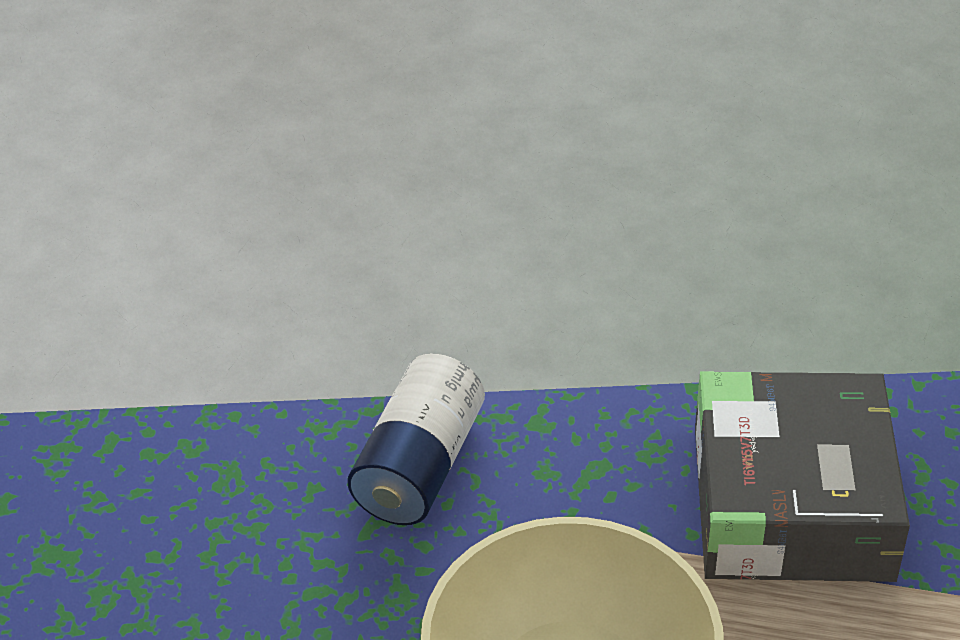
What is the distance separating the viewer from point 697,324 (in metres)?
1.915

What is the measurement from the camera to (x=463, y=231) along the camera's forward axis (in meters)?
2.031

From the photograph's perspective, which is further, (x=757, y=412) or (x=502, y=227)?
(x=502, y=227)

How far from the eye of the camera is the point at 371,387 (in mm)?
1860

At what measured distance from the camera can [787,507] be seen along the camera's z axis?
2.076 ft

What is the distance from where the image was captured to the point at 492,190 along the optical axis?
2081 mm

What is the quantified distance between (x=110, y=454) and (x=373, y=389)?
115.4cm

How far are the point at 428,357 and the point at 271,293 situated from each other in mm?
1289

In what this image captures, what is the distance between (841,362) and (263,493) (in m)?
1.270

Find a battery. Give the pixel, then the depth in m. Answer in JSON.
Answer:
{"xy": [416, 440], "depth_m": 0.663}

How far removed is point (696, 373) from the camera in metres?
1.863

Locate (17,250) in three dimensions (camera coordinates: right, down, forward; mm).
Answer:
(-526, -79, 2025)

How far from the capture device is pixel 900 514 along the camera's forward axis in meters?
0.629

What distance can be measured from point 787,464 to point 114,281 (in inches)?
56.61

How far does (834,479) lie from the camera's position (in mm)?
642

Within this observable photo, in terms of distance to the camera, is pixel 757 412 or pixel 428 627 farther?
pixel 757 412

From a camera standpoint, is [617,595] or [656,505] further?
[656,505]

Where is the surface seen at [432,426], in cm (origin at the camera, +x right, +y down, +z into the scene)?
(-1.8, 4.0, 66.9)
